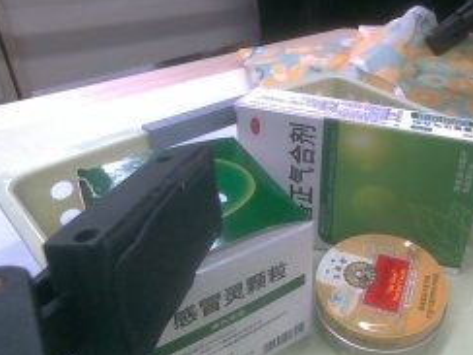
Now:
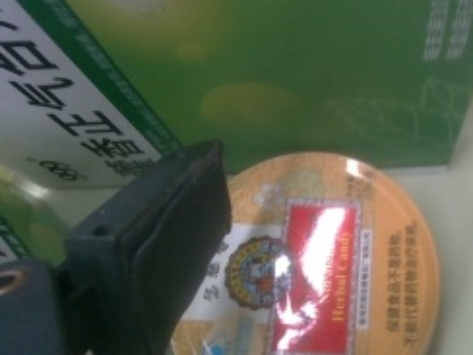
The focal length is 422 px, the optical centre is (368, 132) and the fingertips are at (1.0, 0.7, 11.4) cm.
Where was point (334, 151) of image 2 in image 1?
[402, 240]
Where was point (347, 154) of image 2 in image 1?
[409, 244]
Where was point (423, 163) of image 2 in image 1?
[446, 263]
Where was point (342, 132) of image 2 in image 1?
[410, 227]
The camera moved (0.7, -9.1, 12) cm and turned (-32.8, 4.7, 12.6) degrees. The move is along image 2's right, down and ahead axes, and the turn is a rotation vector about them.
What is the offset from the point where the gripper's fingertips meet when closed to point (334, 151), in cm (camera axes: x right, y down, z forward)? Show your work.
Same point in image 1: (402, 240)
Lens distortion: small
With the camera's turn undone = (402, 240) rotated by (32.8, -4.7, -12.6) degrees = (363, -13)
Parallax in y = -13 - 151 = -164 px
Pixels from centre = -13 - 132 = -145 px
Depth = (focal length * move down - pixels from centre * move ahead) / parallax = (422 * (-9.1) - (-145) * 12) / (-164) = (-3840.2 - (-1740)) / (-164) = -2100.2 / (-164) = 12.8 cm
Right of the camera = (x - centre x) * depth / focal length = (334 - 368) * 12.8 / 422 = -1.0 cm
Down from the camera = (y - centre y) * depth / focal length = (151 - 132) * 12.8 / 422 = 0.6 cm
From the fingertips = (right, down, depth) - fingertips = (-1.0, 0.6, 12.8) - (1.0, 0.7, 11.4) = (-2.0, -0.1, 1.4) cm
Would the fingertips close on that exact spot? maybe
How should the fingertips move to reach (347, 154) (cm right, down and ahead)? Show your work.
Same point in image 1: (409, 244)
Lens distortion: small
With the camera's turn undone = (409, 244) rotated by (32.8, -4.7, -12.6) degrees = (370, -11)
Parallax in y = -11 - 154 = -165 px
Pixels from centre = -11 - 132 = -143 px
Depth = (focal length * move down - pixels from centre * move ahead) / parallax = (422 * (-9.1) - (-143) * 12) / (-165) = (-3840.2 - (-1716)) / (-165) = -2124.2 / (-165) = 12.9 cm
Right of the camera = (x - centre x) * depth / focal length = (347 - 368) * 12.9 / 422 = -0.6 cm
Down from the camera = (y - centre y) * depth / focal length = (154 - 132) * 12.9 / 422 = 0.7 cm
From the fingertips = (right, down, depth) - fingertips = (-0.6, 0.7, 12.9) - (1.0, 0.7, 11.4) = (-1.6, 0.0, 1.5) cm
Would the fingertips close on that exact spot? maybe
